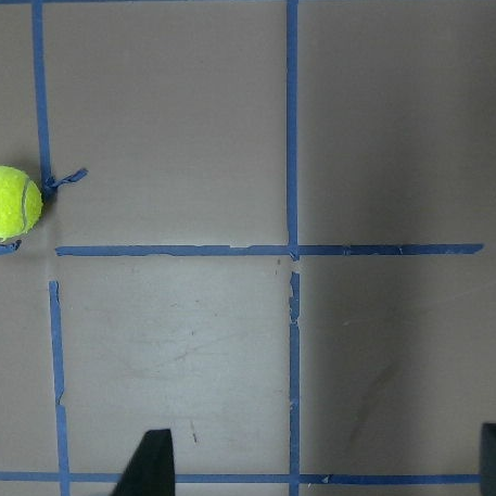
The forward offset of the tennis ball from the gripper's fingertips along the gripper's axis is 11 inches.
The in-plane displacement between the gripper axis and the tennis ball amounts to 10 inches to the left and 3 inches up.
